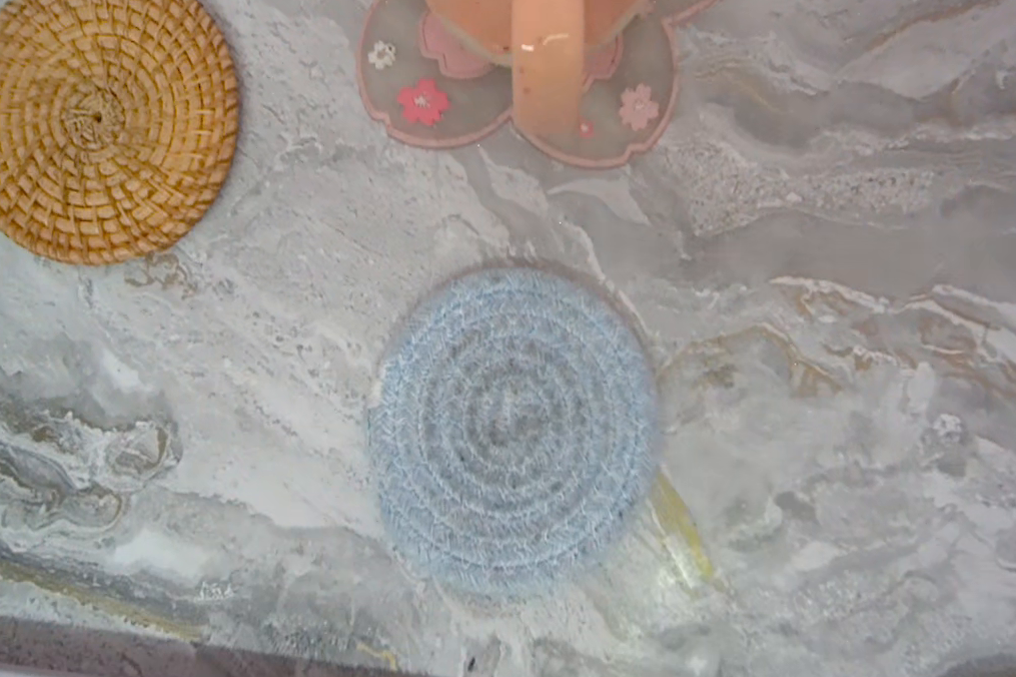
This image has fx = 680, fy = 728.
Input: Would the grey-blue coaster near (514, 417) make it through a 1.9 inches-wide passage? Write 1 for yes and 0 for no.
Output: 0
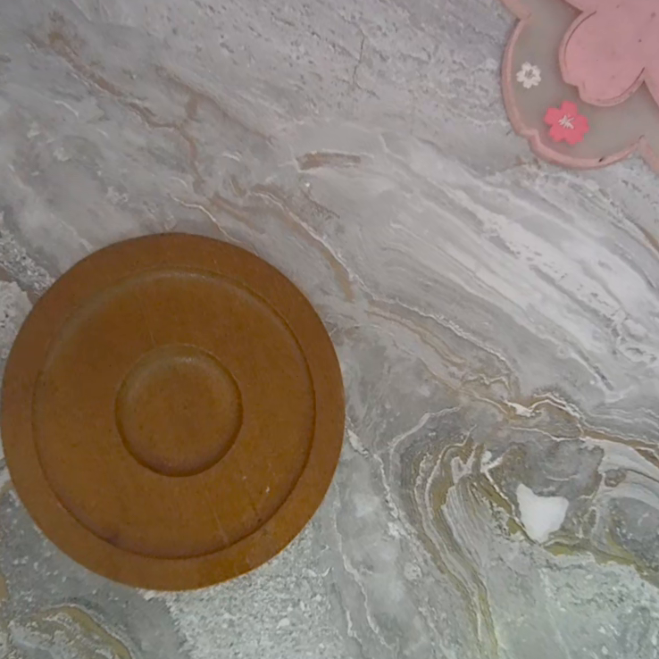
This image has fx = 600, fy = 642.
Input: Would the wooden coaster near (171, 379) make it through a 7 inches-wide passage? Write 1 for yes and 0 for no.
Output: 1
